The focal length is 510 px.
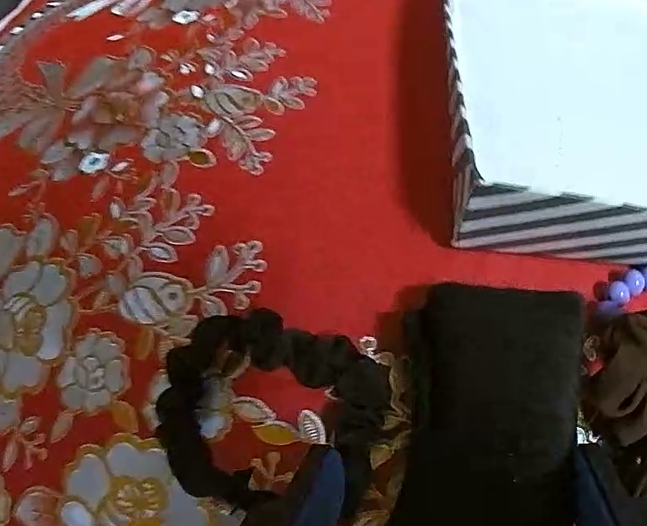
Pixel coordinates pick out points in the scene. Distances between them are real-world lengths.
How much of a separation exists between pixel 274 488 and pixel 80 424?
68 mm

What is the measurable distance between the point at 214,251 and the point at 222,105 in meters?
0.073

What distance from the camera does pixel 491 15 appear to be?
23.8cm

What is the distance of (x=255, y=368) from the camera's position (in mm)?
151

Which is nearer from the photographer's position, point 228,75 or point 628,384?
point 628,384

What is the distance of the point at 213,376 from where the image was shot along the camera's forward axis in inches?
5.94

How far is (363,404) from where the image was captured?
0.468ft

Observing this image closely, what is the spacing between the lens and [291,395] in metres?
0.147

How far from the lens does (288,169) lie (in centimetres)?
18.9

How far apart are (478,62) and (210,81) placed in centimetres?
12.2

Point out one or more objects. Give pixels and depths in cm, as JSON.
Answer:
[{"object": "red cloth table cover", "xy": [334, 167], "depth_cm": 18.9}]

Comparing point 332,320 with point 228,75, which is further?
point 228,75

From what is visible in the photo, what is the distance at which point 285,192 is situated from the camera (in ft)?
0.604

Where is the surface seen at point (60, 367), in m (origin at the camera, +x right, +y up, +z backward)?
(-0.092, -0.031, -0.155)

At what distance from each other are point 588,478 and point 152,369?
0.128 m

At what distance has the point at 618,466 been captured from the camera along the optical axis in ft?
0.394

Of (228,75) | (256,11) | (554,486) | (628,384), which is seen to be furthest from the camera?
(256,11)

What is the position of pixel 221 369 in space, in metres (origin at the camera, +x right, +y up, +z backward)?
(-0.032, -0.031, -0.152)
